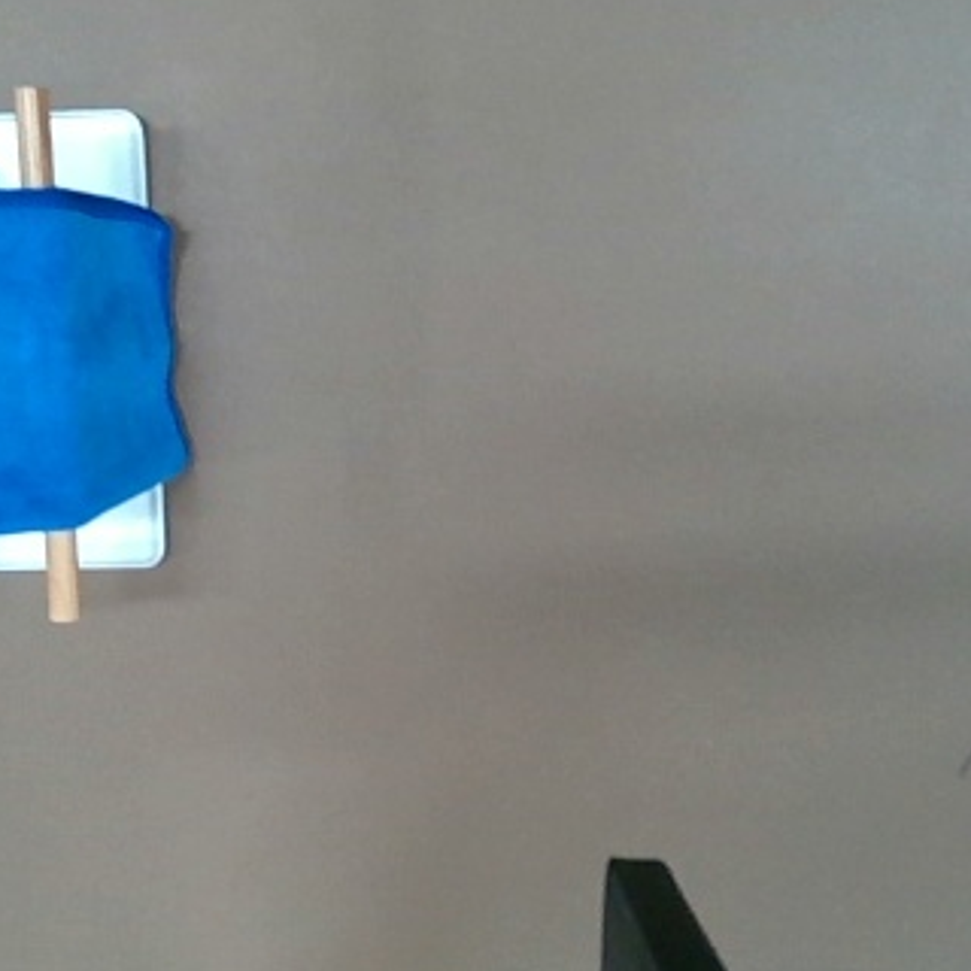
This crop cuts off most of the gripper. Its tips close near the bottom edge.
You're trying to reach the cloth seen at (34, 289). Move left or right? left
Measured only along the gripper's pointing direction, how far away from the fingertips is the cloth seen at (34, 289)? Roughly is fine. 36 centimetres
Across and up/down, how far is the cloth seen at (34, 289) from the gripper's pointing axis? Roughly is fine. left 12 centimetres, up 12 centimetres
